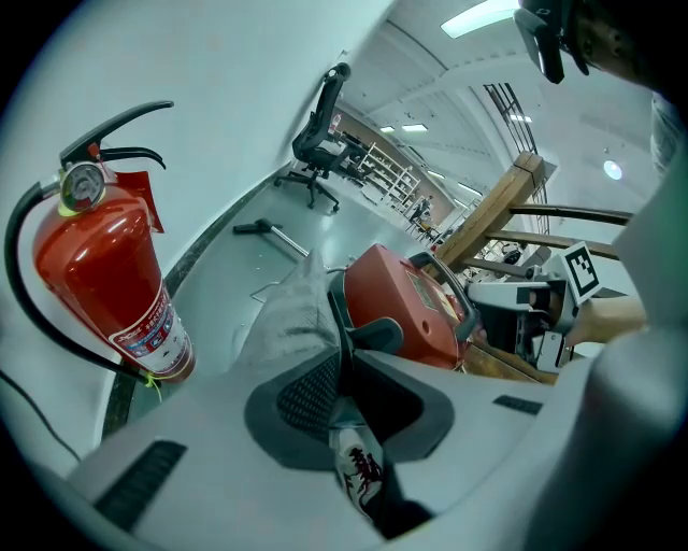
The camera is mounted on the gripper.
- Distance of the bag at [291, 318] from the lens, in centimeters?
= 12.2
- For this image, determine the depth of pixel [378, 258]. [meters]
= 0.185
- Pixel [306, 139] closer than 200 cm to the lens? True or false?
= true
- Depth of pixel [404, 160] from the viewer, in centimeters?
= 509.6
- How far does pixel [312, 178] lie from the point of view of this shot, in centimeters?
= 139.5
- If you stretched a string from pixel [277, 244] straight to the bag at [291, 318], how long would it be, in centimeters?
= 71.7
